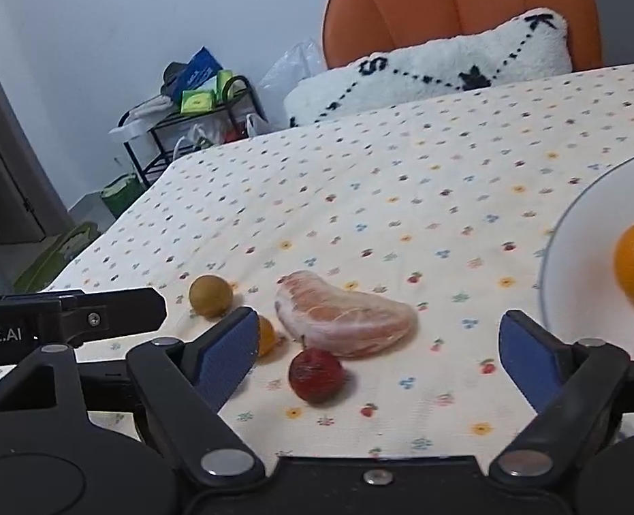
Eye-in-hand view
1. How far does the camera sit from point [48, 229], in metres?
2.752 m or so.
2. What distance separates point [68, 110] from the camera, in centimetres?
The camera is 245.6 cm from point [68, 110].
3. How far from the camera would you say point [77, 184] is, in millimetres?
2771 mm.
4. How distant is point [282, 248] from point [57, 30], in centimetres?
~249.9 cm
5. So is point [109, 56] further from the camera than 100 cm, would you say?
Yes
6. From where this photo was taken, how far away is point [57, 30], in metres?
About 2.163 m.
